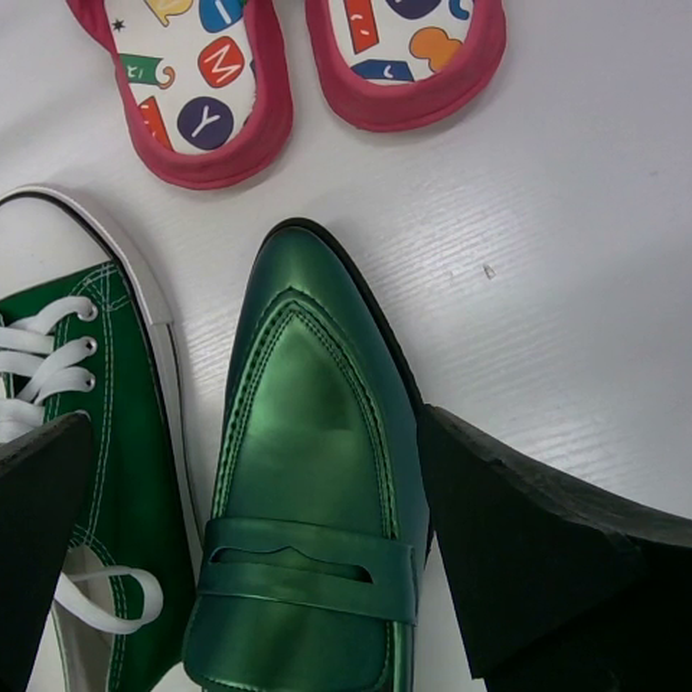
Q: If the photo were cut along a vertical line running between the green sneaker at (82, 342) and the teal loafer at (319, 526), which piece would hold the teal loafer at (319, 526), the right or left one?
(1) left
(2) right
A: (2)
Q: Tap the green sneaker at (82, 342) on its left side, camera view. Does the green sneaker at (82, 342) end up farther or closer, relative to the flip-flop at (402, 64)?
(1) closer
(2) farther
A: (1)
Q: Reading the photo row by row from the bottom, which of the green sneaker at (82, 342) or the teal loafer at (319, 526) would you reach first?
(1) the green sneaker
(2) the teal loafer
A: (2)
